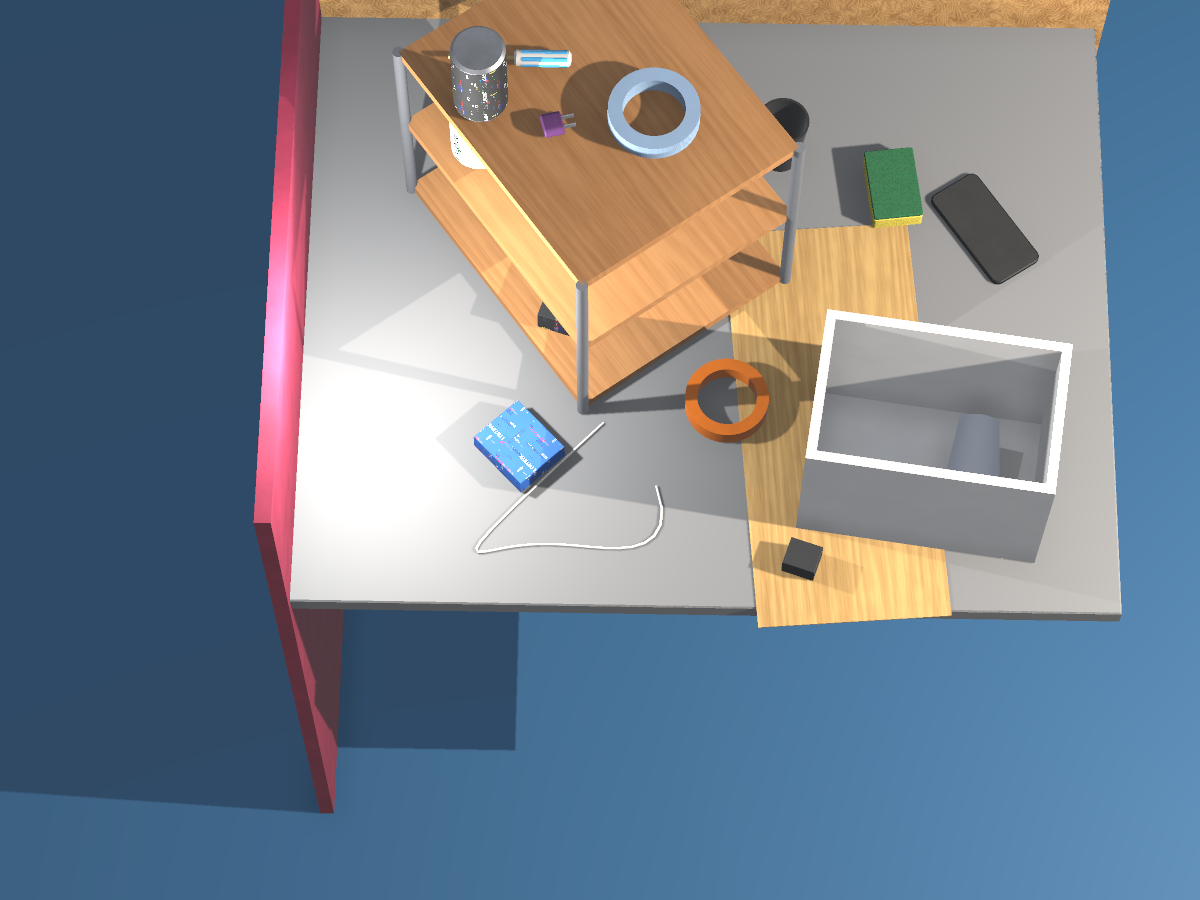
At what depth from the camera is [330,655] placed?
507.3cm

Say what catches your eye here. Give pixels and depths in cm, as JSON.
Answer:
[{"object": "plug", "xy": [554, 123], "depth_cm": 427.1}, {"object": "can", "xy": [479, 73], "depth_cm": 418.1}]

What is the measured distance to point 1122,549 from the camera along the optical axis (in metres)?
5.35

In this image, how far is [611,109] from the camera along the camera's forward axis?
4270 millimetres

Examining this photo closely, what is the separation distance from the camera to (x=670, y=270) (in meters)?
4.40

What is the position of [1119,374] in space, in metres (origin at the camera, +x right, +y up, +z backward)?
(0.796, 0.116, -5.465)

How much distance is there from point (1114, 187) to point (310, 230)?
1.53m

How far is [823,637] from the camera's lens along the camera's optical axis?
5.29m

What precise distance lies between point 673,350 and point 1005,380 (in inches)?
17.10

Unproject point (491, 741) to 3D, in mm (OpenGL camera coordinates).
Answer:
(-159, -427, -5227)

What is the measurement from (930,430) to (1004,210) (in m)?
0.33

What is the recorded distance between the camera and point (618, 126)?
4.26 m

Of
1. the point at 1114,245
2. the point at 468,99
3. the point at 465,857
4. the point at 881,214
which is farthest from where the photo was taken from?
the point at 1114,245

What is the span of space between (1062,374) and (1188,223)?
1338mm

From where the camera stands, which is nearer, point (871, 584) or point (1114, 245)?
point (871, 584)

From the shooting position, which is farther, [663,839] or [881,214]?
[663,839]

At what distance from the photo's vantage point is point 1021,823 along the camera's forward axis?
5.18m

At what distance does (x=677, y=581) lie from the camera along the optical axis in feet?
14.56
